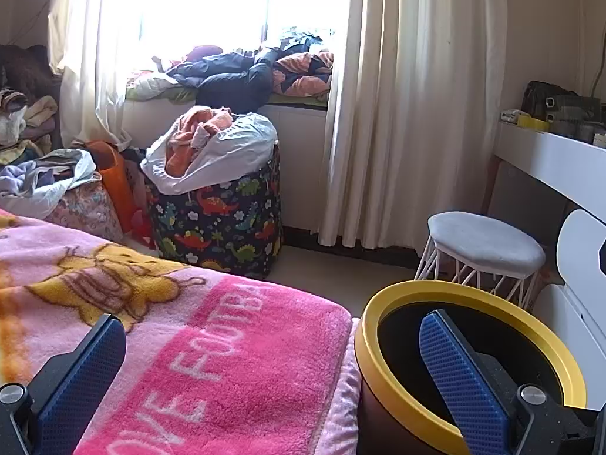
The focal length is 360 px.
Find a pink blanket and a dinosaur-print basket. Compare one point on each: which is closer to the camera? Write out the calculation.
Pink blanket: pixel (224, 416), depth ≈ 26.2 cm
Dinosaur-print basket: pixel (224, 227), depth ≈ 126.8 cm
Comparison: 26.2 < 126.8
Closer: pink blanket
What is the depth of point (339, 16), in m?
1.198
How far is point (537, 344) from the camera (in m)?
0.336
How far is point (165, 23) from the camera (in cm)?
212.6
